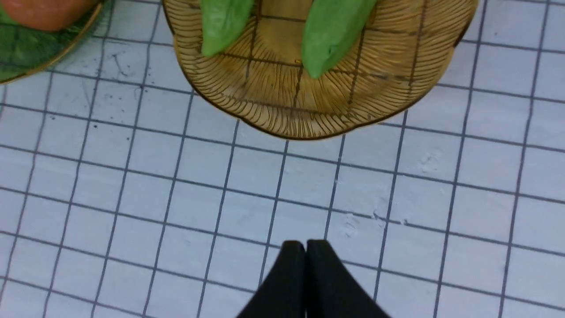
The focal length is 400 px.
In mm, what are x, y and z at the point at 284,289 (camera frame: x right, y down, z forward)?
(-1, 27, 86)

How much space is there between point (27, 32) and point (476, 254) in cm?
46.4

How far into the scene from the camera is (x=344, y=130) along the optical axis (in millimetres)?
318

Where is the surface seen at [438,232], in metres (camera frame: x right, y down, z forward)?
(0.121, 0.055, 0.331)

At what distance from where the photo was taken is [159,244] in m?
0.362

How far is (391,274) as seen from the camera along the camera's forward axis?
33.2cm

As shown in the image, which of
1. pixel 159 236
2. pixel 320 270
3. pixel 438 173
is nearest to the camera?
pixel 320 270

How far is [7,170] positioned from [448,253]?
0.415 metres

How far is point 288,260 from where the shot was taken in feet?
0.327

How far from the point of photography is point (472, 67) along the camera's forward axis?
33.9cm

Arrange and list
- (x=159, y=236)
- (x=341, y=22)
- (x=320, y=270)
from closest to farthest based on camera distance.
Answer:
(x=320, y=270) → (x=341, y=22) → (x=159, y=236)

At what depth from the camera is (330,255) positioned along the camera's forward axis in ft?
0.339

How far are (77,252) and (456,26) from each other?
38.0cm

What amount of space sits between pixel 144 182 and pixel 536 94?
0.347 meters

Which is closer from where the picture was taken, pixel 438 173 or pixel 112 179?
pixel 438 173

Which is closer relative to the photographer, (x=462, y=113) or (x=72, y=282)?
(x=462, y=113)

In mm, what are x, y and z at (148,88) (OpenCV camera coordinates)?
(-134, -73, 379)

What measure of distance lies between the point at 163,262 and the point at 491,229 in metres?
0.280

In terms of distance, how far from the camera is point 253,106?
0.351 m

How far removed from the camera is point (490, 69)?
13.26 inches

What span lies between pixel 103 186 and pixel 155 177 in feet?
0.167

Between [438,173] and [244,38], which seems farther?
[244,38]

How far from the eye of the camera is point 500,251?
1.058 feet
